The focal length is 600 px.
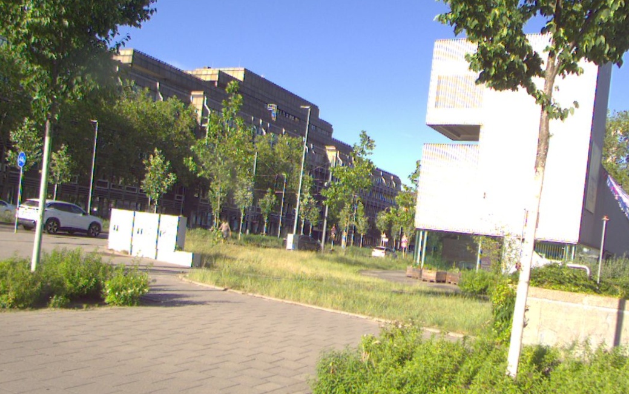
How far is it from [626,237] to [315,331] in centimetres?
4754

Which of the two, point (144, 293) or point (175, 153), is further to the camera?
point (175, 153)

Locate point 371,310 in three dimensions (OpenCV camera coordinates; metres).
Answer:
(1.03, 1.97, 10.58)

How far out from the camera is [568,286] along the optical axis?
386 inches

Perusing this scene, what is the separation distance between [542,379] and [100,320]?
527 cm

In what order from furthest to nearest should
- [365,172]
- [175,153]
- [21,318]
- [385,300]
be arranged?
[175,153] → [365,172] → [385,300] → [21,318]

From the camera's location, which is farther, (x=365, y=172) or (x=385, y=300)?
(x=365, y=172)

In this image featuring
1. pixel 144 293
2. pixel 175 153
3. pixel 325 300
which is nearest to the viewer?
pixel 144 293

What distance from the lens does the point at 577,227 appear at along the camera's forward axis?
1195 inches

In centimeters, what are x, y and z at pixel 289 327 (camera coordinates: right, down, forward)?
(-35, 176, 829)

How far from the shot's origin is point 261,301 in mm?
10832

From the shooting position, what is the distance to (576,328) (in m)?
8.21

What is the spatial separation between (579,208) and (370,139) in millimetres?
13761

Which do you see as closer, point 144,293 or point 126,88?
point 144,293

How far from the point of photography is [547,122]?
17.1 feet

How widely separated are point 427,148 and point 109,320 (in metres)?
30.1

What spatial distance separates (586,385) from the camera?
4.78 m

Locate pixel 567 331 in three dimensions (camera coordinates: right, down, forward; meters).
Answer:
(3.67, 1.86, 8.29)

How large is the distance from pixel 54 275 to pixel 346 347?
4438mm

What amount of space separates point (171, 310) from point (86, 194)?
76.7 metres

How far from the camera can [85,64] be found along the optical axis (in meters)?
9.39

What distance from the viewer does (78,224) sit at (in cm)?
3136

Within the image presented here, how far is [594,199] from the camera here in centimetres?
3279
